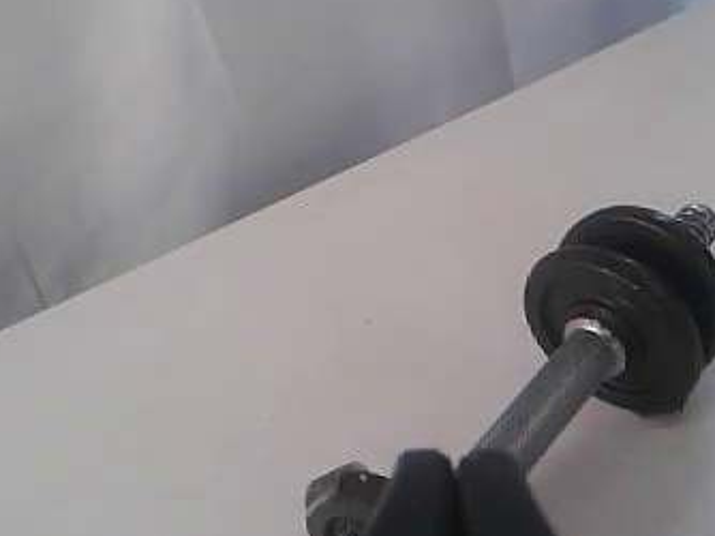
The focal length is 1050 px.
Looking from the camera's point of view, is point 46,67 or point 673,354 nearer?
point 673,354

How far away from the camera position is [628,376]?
0.481 metres

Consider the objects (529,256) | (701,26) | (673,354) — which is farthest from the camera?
(701,26)

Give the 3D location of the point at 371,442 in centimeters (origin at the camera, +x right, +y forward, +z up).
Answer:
(0.7, 52.1, -8.6)

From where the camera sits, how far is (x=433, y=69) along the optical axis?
32.13 inches

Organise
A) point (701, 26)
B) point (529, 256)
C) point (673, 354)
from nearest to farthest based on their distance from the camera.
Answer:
point (673, 354)
point (529, 256)
point (701, 26)

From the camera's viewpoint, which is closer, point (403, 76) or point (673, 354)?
point (673, 354)

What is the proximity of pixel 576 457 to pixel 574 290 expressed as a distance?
0.078 metres

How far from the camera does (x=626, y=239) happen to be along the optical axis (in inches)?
19.07

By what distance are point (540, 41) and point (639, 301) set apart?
457 mm

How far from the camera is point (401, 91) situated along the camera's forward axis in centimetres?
80.9

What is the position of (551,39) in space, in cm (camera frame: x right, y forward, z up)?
(16.2, 86.8, 19.1)

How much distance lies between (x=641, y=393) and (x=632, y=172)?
0.257 meters

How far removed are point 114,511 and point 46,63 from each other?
0.297 m

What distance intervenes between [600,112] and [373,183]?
0.184 meters

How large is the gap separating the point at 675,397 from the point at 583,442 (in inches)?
1.95

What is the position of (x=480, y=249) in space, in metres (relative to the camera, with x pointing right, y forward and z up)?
(0.077, 0.653, 0.011)

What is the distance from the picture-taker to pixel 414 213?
27.91 inches

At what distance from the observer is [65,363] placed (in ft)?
2.085

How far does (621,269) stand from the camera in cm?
45.7

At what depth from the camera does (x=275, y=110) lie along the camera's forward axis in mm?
758

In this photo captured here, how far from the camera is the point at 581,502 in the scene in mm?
462

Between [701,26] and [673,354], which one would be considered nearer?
[673,354]
